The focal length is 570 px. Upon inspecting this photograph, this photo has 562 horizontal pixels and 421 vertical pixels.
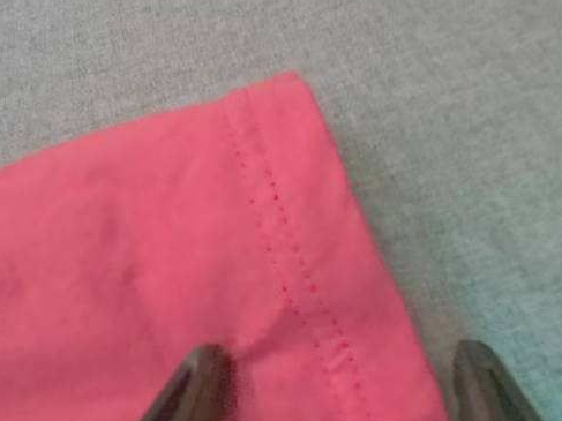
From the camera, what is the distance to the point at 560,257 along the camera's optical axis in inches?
3.97

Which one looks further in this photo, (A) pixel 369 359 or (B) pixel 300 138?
(B) pixel 300 138

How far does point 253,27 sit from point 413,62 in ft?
0.153

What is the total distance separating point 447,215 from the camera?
112mm

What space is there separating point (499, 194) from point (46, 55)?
0.446ft

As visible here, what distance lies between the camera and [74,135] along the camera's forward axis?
15.4 cm

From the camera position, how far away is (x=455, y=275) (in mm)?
104

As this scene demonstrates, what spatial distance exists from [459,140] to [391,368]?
5.6 centimetres

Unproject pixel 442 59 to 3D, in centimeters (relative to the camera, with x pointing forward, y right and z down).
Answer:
(13.8, 3.8, -3.5)

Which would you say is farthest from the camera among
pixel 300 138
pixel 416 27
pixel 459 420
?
pixel 416 27

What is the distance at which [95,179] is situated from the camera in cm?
12.1

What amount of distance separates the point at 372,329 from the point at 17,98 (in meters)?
0.126

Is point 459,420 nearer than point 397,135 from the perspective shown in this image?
Yes

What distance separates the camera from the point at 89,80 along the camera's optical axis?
6.55 inches

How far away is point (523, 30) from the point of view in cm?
13.8

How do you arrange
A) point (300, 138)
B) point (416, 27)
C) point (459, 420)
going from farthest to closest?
1. point (416, 27)
2. point (300, 138)
3. point (459, 420)

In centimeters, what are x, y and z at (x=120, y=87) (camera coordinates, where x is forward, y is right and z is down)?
(16.1, -4.2, -3.1)

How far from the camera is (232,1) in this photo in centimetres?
17.3

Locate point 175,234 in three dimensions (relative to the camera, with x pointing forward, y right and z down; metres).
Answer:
(0.109, -0.019, 0.005)

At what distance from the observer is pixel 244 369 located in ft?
0.317

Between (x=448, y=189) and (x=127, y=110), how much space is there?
0.278ft

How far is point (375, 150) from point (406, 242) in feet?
0.082

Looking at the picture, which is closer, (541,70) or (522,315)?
(522,315)
